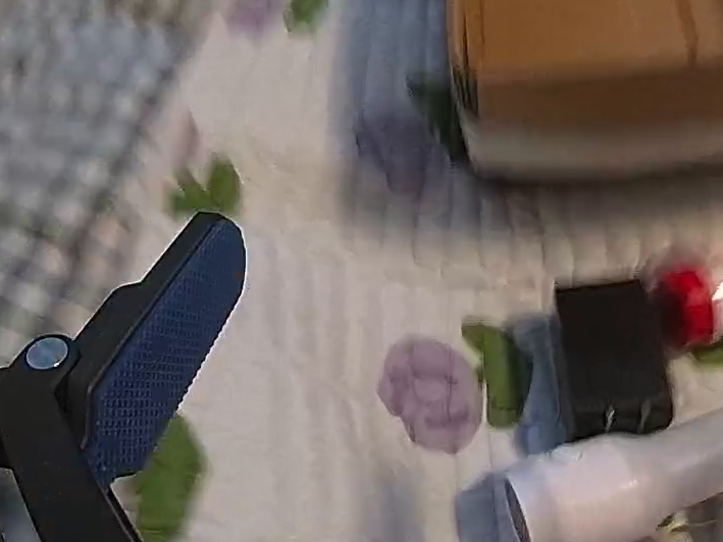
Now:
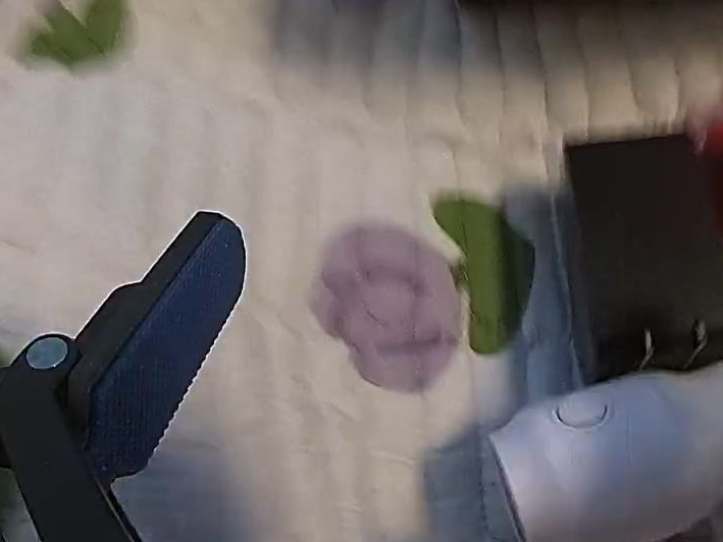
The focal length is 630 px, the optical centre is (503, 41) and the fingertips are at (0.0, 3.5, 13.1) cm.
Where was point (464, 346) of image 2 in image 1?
[484, 423]
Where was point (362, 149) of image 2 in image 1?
[411, 289]
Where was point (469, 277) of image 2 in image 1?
[487, 377]
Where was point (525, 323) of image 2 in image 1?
[526, 409]
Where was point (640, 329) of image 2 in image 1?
[605, 407]
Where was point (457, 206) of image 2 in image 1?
[478, 329]
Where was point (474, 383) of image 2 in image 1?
[491, 447]
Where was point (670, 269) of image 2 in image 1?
[627, 368]
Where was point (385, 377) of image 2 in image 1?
[430, 442]
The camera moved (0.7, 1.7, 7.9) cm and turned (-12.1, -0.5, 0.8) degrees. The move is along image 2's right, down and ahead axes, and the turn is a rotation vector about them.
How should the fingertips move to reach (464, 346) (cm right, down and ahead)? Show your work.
Same point in image 1: (484, 423)
Lens distortion: too large to triangulate
Depth by eye ≈ 15.4 cm
Right of the camera ≈ -1.0 cm
Down from the camera ≈ 8.2 cm
Offset = (right, down, depth) - fingertips = (-1.0, 8.2, 15.4) - (0.0, 3.5, 13.1) = (-1.0, 4.7, 2.3) cm
Between the fingers? no
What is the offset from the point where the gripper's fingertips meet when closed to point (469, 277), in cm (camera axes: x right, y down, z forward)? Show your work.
Same point in image 1: (487, 377)
Lens distortion: too large to triangulate
Depth by eye ≈ 16.7 cm
Right of the camera ≈ -0.9 cm
Down from the camera ≈ 6.6 cm
Offset = (right, down, depth) - fingertips = (-0.9, 6.6, 16.7) - (0.0, 3.5, 13.1) = (-0.9, 3.1, 3.6) cm
Between the fingers? no
